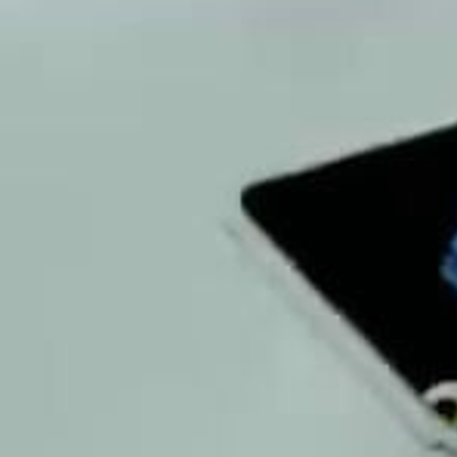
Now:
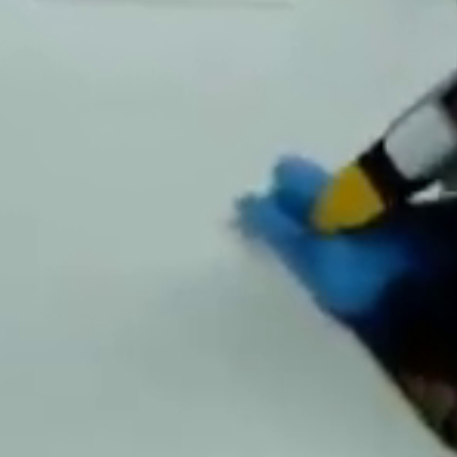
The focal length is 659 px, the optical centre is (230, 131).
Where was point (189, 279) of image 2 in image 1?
[149, 276]
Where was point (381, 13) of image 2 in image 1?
out of view
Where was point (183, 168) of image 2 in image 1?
[130, 151]
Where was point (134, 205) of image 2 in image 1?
[81, 201]
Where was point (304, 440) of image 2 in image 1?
[293, 441]
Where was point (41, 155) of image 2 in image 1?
out of view
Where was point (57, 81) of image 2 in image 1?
out of view
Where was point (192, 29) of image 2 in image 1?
out of view
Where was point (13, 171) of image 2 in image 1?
out of view
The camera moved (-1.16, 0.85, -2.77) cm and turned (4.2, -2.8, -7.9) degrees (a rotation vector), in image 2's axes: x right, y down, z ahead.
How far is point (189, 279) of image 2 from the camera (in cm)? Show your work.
Match in image 1: (149, 276)
Lens distortion: small
With the camera's turn undone = (149, 276) rotated by (-4.2, 2.8, 7.9) degrees = (158, 316)
Disparity in y = 316 - 279 = 37 px
Pixels from centre = 316 - 131 = 185 px
Depth = (focal length * move down - pixels from centre * move ahead) / disparity = (659 * 0.85 - 185 * (-2.77)) / 37 = (560.15 - (-512.45)) / 37 = 1072.6 / 37 = 29.0 cm
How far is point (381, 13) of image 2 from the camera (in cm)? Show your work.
Match in image 1: out of view, so can't triangulate
Depth: about 74.0 cm
